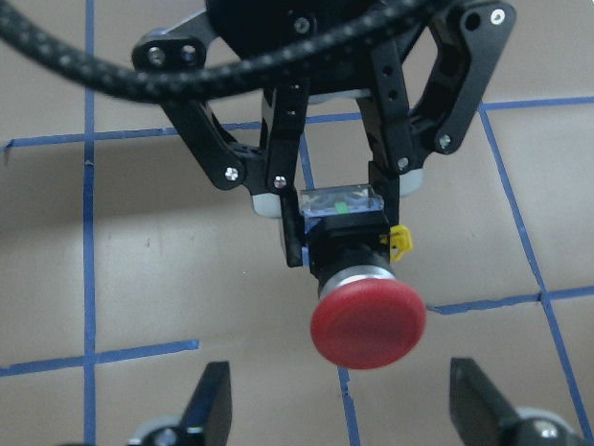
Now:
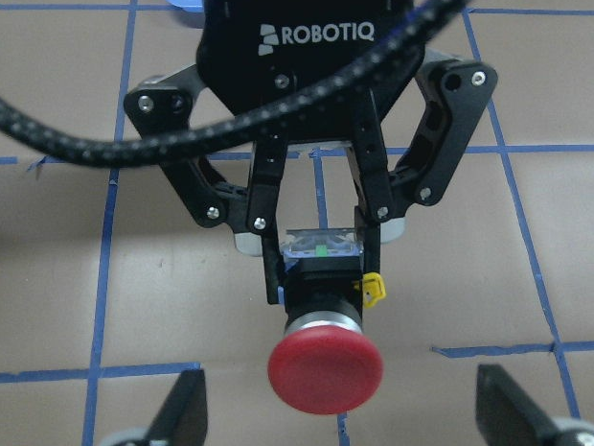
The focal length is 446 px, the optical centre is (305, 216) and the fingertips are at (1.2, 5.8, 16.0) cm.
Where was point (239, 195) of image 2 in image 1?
[254, 154]
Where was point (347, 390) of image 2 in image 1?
[392, 344]
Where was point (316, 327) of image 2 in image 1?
[357, 281]
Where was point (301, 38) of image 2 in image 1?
out of view
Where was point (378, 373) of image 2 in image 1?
[422, 323]
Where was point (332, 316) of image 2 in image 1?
[370, 270]
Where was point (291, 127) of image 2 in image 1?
[313, 71]
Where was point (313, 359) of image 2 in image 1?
[358, 314]
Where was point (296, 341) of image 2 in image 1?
[340, 298]
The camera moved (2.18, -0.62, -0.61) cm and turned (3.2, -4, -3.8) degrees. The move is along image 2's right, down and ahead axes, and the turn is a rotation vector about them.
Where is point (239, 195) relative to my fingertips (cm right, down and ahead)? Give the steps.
In image 1: (254, 154)
Lens distortion: small
Without the rotation = (254, 154) rotated by (-3.2, 4, 3.8) degrees = (289, 177)
Shift in x = 289 - 239 = 50 px
Pixels from centre = 289 - 305 = -16 px
Depth = (focal length · move right - pixels from centre · move ahead) / shift = (446 · 2.18 - (-16) · (-0.61)) / 50 = (972.28 - 9.76) / 50 = 962.52 / 50 = 19.3 cm
Right of the camera = (x - centre x) · depth / focal length = (239 - 305) · 19.3 / 446 = -2.9 cm
Down from the camera = (y - centre y) · depth / focal length = (195 - 216) · 19.3 / 446 = -0.9 cm
Offset = (right, down, depth) - fingertips = (-2.9, -0.9, 19.3) - (1.2, 5.8, 16.0) = (-4.1, -6.7, 3.3) cm
Is that point where the fingertips would close? no
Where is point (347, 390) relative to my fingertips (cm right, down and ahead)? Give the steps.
In image 1: (392, 344)
Lens distortion: small
Without the rotation = (392, 344) rotated by (-3.2, 4, 3.8) degrees = (417, 380)
Shift in x = 417 - 347 = 70 px
Pixels from centre = 417 - 305 = 112 px
Depth = (focal length · move right - pixels from centre · move ahead) / shift = (446 · 2.18 - 112 · (-0.61)) / 70 = (972.28 - (-68.32)) / 70 = 1040.6 / 70 = 14.9 cm
Right of the camera = (x - centre x) · depth / focal length = (347 - 305) · 14.9 / 446 = 1.4 cm
Down from the camera = (y - centre y) · depth / focal length = (390 - 216) · 14.9 / 446 = 5.8 cm
Offset = (right, down, depth) - fingertips = (1.4, 5.8, 14.9) - (1.2, 5.8, 16.0) = (0.2, 0.0, -1.1) cm
Is that point where the fingertips would close? yes
